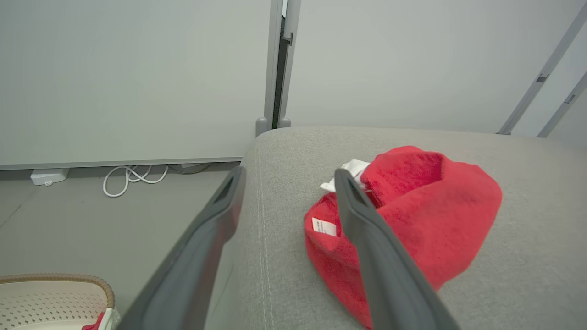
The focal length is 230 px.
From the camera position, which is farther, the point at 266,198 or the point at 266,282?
the point at 266,198

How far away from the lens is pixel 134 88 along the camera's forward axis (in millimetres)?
611

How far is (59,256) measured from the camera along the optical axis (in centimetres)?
53.3

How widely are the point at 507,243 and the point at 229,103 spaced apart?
27.44 inches

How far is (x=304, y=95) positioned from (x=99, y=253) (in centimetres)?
72.8

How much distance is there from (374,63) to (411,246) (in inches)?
27.31

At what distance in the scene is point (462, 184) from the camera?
0.166 meters

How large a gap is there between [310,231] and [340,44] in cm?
62.0

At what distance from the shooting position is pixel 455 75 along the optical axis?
0.796 meters

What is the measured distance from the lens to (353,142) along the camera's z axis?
0.439 meters

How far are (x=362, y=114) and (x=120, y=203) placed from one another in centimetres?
87.1

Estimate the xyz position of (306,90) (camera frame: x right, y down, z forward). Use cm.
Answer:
(4.6, -23.4, 72.7)

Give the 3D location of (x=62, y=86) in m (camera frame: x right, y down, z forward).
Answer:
(-0.610, -0.204, 0.564)

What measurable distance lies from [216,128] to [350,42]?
494mm

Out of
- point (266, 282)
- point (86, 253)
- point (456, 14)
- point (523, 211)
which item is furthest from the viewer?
point (456, 14)

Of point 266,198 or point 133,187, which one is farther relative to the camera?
point 133,187

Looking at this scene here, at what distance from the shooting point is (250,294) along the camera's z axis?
0.239 metres

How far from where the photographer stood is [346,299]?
0.611 feet

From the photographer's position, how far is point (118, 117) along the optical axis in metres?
0.648

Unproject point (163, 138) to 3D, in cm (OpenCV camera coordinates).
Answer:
(-41.6, -7.9, 72.0)

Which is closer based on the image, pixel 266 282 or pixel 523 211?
pixel 266 282

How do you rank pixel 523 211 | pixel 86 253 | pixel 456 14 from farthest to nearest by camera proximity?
pixel 456 14, pixel 86 253, pixel 523 211

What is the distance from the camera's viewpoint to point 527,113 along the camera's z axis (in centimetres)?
91.0
